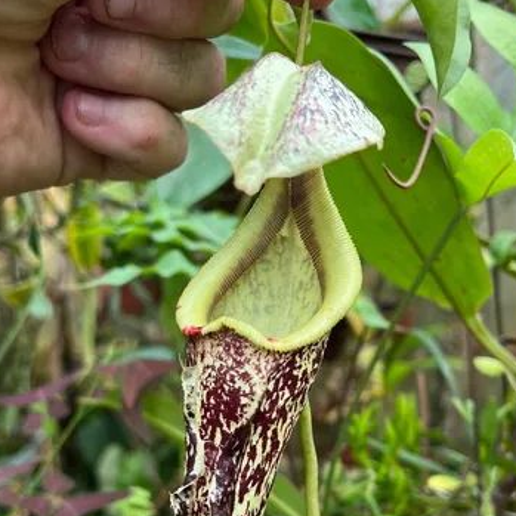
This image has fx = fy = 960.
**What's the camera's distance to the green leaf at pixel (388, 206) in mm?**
Approximately 330 millimetres

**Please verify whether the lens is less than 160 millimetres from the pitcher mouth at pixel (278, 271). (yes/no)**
No

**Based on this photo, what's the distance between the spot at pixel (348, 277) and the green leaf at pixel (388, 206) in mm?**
Approximately 84 millimetres

